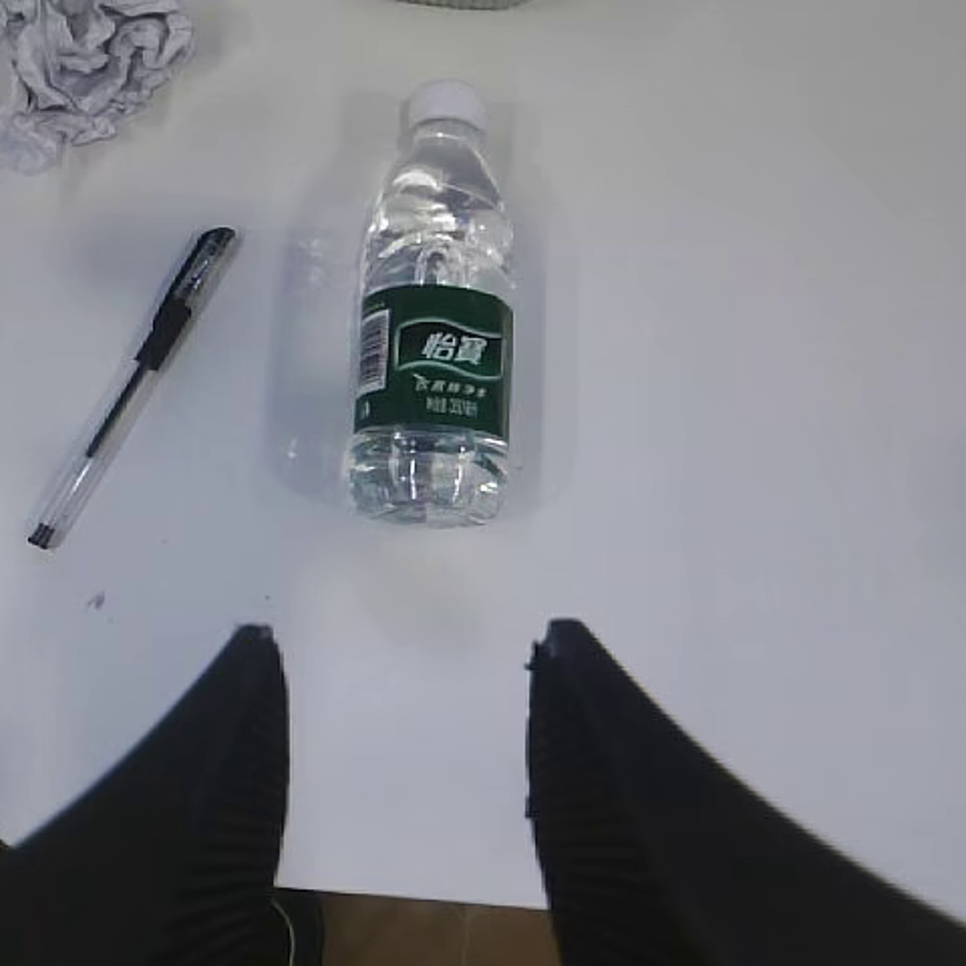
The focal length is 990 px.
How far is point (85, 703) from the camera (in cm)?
38.0
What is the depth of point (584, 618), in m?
0.397
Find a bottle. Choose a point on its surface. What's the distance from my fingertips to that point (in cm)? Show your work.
Where the fingertips would meet: at (405, 652), depth ≈ 12.1 cm
Bottle: at (435, 327), depth ≈ 35.9 cm
Forward = object depth - fingertip depth = 35.9 - 12.1 = 23.8 cm
Right of the fingertips ≈ 0.9 cm
Down from the fingertips ≈ -6.9 cm
Distance = √(forward² + right² + down²) = √(23.8² + 0.9² + (-6.9)²) = 24.8 cm
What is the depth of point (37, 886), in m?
0.068
